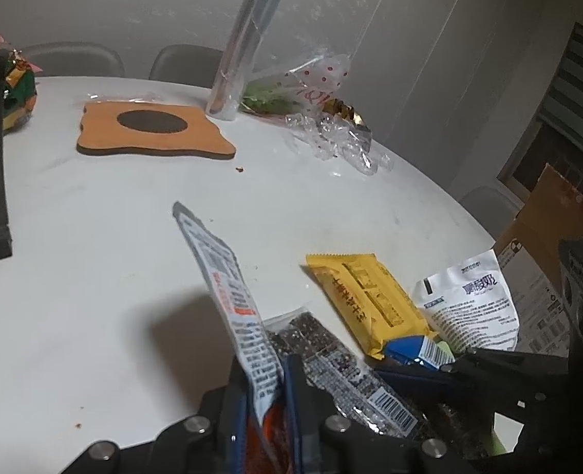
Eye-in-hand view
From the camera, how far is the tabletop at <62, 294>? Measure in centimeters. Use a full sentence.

From where the picture was taken, the tabletop at <62, 294> is about 14.3 cm away.

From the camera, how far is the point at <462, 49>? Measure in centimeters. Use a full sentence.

From where the picture was taken, the point at <462, 49> is about 129.8 cm away.

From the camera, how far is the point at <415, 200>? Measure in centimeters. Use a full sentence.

From where the picture was taken, the point at <415, 200> is about 54.9 cm away.

